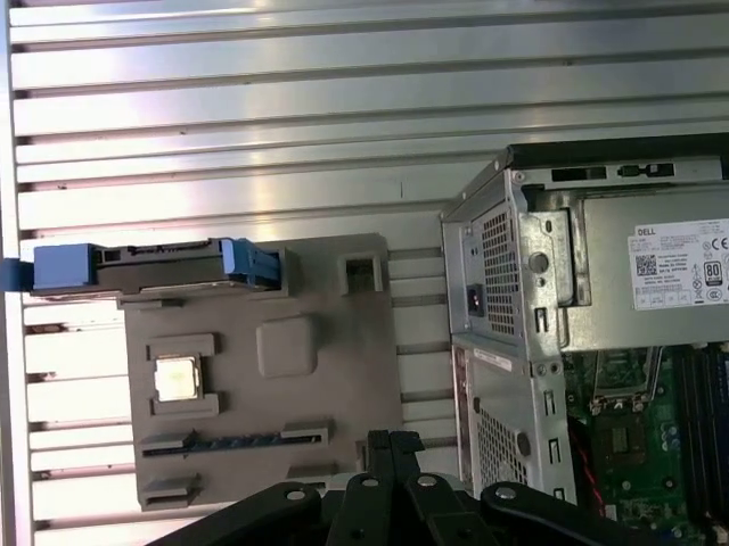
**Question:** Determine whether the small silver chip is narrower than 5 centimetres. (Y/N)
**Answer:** Y

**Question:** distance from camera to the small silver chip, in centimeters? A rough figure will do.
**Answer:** 35

